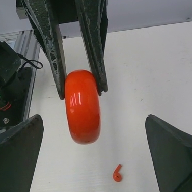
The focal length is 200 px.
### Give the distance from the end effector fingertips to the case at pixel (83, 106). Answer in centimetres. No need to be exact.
The fingertips are 4 centimetres from the case at pixel (83, 106).

